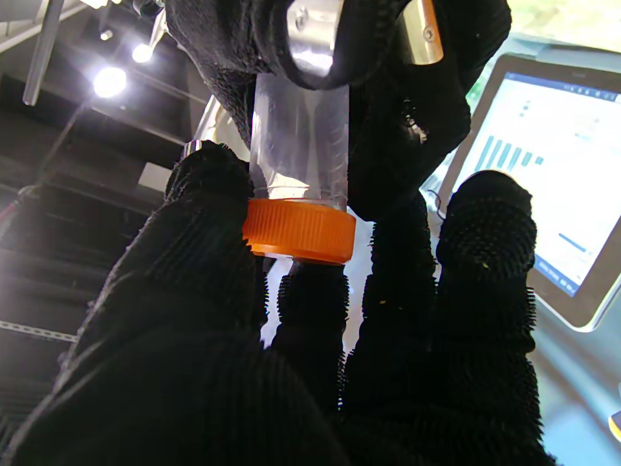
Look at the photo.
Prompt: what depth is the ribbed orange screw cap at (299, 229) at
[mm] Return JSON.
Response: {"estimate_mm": 110}

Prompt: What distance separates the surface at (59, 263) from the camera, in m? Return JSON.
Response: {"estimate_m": 2.682}

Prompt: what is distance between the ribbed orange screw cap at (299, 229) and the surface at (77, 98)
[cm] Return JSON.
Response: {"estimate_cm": 504.2}

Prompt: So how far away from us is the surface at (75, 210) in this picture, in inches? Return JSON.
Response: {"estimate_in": 125.7}

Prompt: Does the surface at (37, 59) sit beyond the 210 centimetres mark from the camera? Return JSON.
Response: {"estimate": false}

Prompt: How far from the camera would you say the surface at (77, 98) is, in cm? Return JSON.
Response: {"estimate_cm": 404.6}

